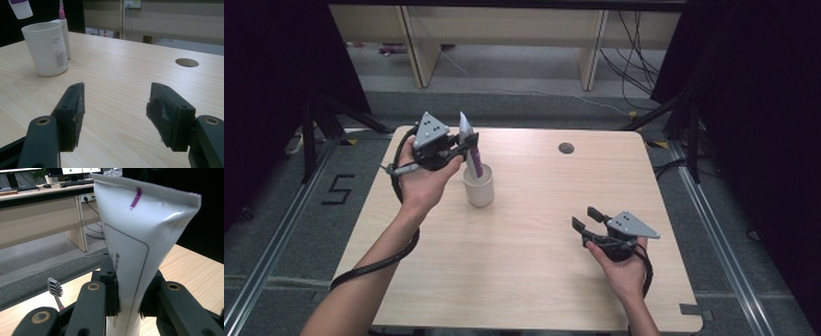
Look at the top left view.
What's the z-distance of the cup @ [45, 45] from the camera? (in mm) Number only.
282
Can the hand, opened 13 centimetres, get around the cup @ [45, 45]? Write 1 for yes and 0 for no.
1
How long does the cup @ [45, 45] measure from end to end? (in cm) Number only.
11.7
